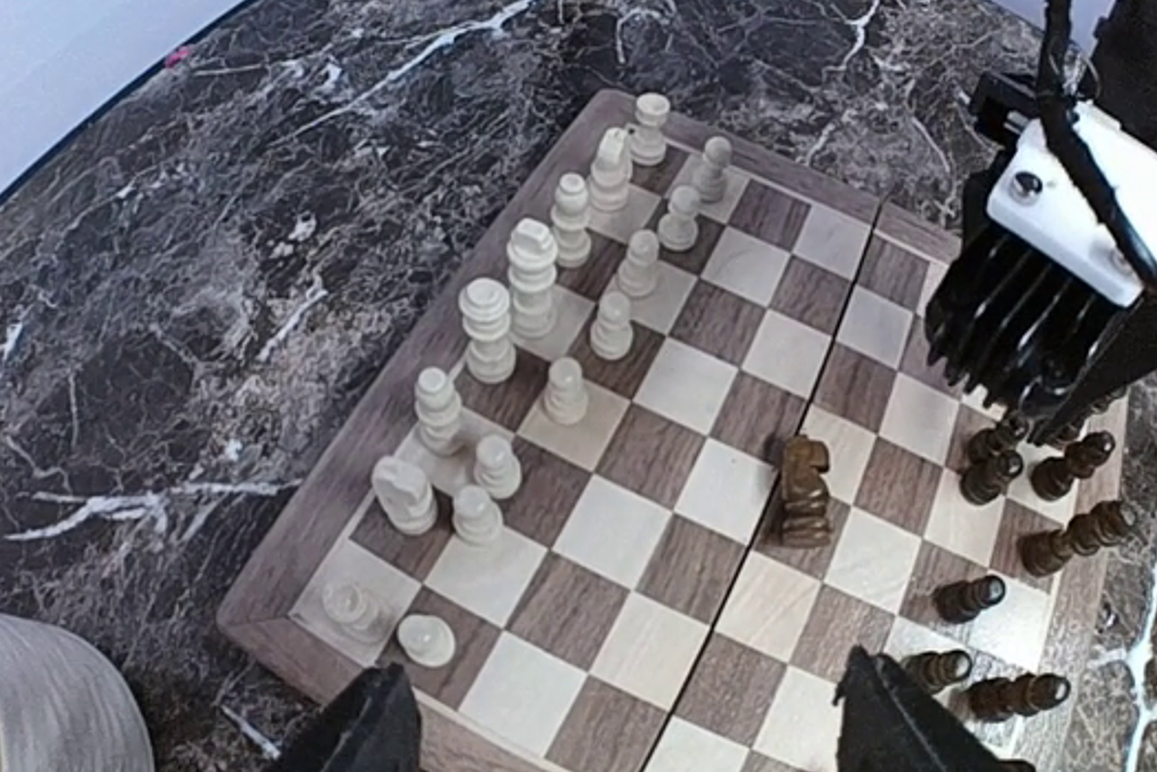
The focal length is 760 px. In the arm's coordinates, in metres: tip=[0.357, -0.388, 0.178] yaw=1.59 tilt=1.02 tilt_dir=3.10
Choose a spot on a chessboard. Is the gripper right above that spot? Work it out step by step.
Chessboard: at (646, 667)
Spot straight below the gripper: (583, 733)
Gap right in the image ≈ 0.019 m
Gap up in the image ≈ 0.022 m
Image right, in the arm's axes = (cos(yaw), sin(yaw)) = (cos(1.59), sin(1.59)) = (-0.019, 1.000)
Image up, in the arm's axes = (-sin(yaw), cos(yaw)) = (-1.000, -0.019)
Move = gap right * image right + gap up * image up = 0.019 * (-0.019, 1.000) + 0.022 * (-1.000, -0.019) = (-0.022, 0.019) m
Goal = tip + move = (0.357, -0.388) + (-0.022, 0.019) = (0.335, -0.369) m
Length of the move = sqrt((-0.022)^2 + 0.019^2) = 0.029 m
Lined up (within 0.02 m)? 0.029 >= 0.02, so no
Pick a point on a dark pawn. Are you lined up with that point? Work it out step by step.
Dark pawn: at (961, 601)
Spot straight below the gripper: (583, 733)
Gap right in the image ≈ 0.126 m
Gap up in the image ≈ 0.035 m
Image right, in the arm's axes = (cos(yaw), sin(yaw)) = (cos(1.59), sin(1.59)) = (-0.019, 1.000)
Image up, in the arm's axes = (-sin(yaw), cos(yaw)) = (-1.000, -0.019)
Move = gap right * image right + gap up * image up = 0.126 * (-0.019, 1.000) + 0.035 * (-1.000, -0.019) = (-0.037, 0.125) m
Goal = tip + move = (0.357, -0.388) + (-0.037, 0.125) = (0.320, -0.263) m
Length of the move = sqrt((-0.037)^2 + 0.125^2) = 0.130 m
Lined up (within 0.02 m)? 0.130 >= 0.02, so no
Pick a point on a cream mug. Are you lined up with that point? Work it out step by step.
Cream mug: at (36, 728)
Spot straight below the gripper: (583, 733)
Gap right in the image ≈ -0.156 m
Gap up in the image ≈ -0.024 m
Image right, in the arm's axes = (cos(yaw), sin(yaw)) = (cos(1.59), sin(1.59)) = (-0.019, 1.000)
Image up, in the arm's axes = (-sin(yaw), cos(yaw)) = (-1.000, -0.019)
Move = gap right * image right + gap up * image up = -0.156 * (-0.019, 1.000) + (-0.024) * (-1.000, -0.019) = (0.027, -0.156) m
Goal = tip + move = (0.357, -0.388) + (0.027, -0.156) = (0.384, -0.544) m
Length of the move = sqrt(0.027^2 + (-0.156)^2) = 0.158 m
Lined up (within 0.02 m)? 0.158 >= 0.02, so no
